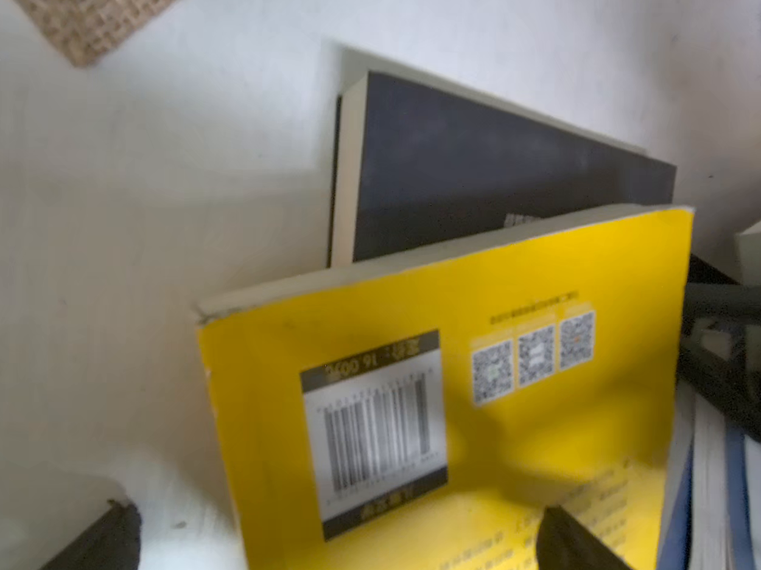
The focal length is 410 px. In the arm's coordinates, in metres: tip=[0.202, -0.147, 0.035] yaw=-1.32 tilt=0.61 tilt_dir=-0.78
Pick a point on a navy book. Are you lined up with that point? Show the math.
Navy book: pixel (483, 168)
Spot straight below the gripper: (338, 529)
Error right in the picture: about 0.052 m
Error up in the picture: about 0.081 m
Picture right, in the arm's axes = (cos(yaw), sin(yaw)) = (cos(-1.32), sin(-1.32)) = (0.248, -0.969)
Picture up, in the arm's axes = (-sin(yaw), cos(yaw)) = (0.969, 0.248)
Move = error right * picture right + error up * picture up = 0.052 * (0.248, -0.969) + 0.081 * (0.969, 0.248) = (0.091, -0.030) m
Goal = tip + move = (0.202, -0.147) + (0.091, -0.030) = (0.293, -0.177) m
Length of the move = sqrt(0.091^2 + (-0.030)^2) = 0.096 m
Lined up (within 0.02 m)? 0.096 >= 0.02, so no
